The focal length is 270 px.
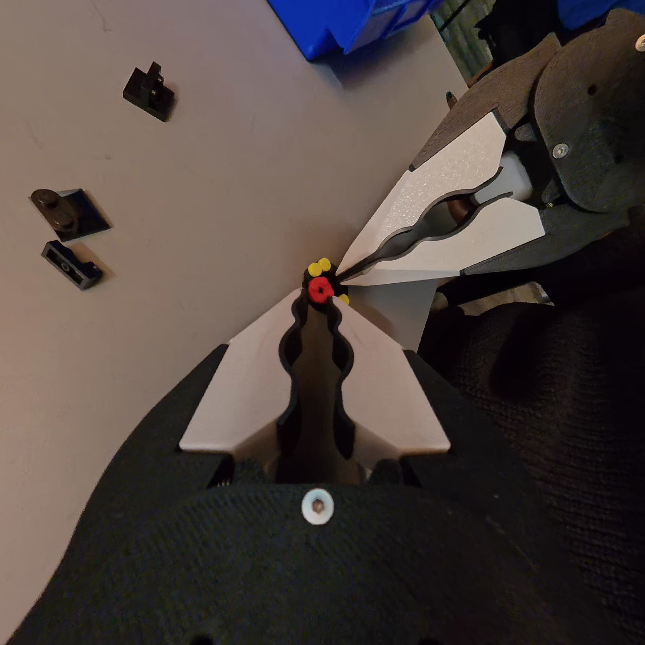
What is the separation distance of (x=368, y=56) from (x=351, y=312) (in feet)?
0.845

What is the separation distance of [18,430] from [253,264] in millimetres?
103

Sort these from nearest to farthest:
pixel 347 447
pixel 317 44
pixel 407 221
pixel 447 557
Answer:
pixel 447 557
pixel 347 447
pixel 407 221
pixel 317 44

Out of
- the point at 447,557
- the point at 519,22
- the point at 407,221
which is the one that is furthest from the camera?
the point at 519,22

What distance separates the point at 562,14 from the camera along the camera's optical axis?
1407 millimetres

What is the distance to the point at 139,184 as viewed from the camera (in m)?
0.116

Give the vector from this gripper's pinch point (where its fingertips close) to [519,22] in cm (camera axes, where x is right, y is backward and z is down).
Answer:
(106.3, -130.5, -160.3)

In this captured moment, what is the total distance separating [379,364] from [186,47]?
0.185 meters

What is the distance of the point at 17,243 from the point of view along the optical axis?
0.091m

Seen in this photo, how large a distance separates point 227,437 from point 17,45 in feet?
0.529

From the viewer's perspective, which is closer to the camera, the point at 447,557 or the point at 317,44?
the point at 447,557

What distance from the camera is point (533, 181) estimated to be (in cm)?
13.7

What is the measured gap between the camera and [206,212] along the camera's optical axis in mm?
131

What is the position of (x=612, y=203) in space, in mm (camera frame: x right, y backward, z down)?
(128, -119, -53)

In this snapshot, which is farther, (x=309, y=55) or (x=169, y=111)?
(x=309, y=55)

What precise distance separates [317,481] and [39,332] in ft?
0.434

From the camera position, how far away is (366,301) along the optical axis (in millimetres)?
185

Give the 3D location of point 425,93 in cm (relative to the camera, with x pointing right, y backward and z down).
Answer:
(10.9, -28.8, -24.4)

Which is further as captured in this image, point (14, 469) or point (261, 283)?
point (261, 283)

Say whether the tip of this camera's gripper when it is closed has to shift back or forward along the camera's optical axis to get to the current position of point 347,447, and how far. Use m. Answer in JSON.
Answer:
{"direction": "back", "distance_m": 0.075}

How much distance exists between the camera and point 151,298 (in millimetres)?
111

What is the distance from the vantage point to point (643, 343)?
16.8 centimetres

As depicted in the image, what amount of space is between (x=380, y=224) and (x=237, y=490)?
13.0 cm

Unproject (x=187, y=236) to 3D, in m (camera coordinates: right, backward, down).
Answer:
(-0.062, -0.123, -0.039)

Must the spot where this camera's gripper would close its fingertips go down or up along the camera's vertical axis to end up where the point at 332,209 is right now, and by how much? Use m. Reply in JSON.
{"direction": "up", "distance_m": 0.060}

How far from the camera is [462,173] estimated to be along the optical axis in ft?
0.421

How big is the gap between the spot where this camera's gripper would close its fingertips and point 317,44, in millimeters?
170
